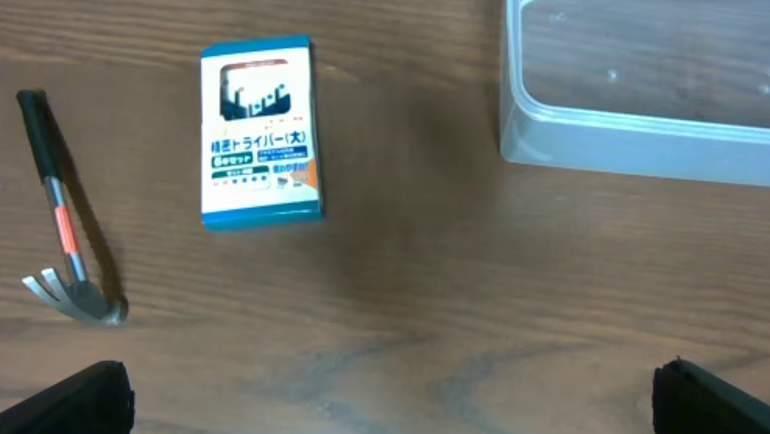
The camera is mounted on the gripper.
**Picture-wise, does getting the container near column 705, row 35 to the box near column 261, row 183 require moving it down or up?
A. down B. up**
A. down

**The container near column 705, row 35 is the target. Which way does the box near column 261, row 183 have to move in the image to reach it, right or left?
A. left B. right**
B. right

